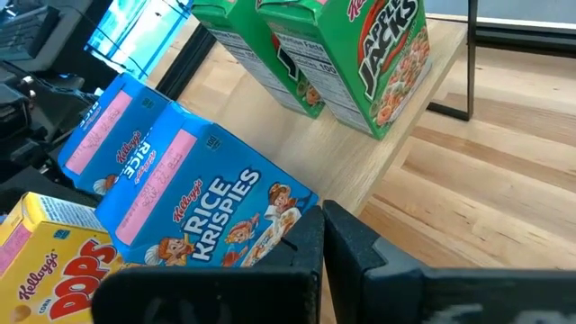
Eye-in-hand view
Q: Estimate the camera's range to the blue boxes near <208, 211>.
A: Approximately 14.8 cm.
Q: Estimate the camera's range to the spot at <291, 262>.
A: Approximately 6.1 cm.
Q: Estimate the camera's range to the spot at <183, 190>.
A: Approximately 13.2 cm.
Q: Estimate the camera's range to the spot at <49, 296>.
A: Approximately 19.3 cm.
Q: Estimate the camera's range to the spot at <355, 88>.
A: Approximately 16.6 cm.
